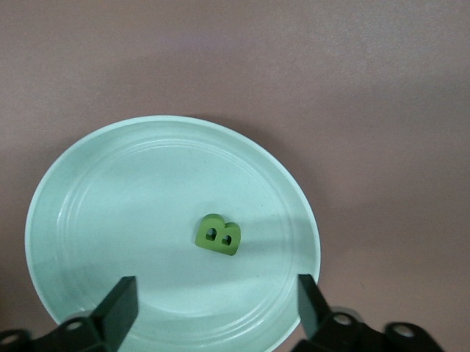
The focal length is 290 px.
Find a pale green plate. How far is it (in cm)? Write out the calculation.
Position in the image: (88, 199)
Endpoints: (25, 233), (318, 233)
Size in pixels = 318 - 25 = 293 px
True size ≈ 19.2 cm
Distance from the camera = focal length * true size / size in pixels = 290 * 19.2 / 293 = 19.0 cm
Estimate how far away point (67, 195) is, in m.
0.19
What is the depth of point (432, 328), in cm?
23.5
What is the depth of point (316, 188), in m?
0.21
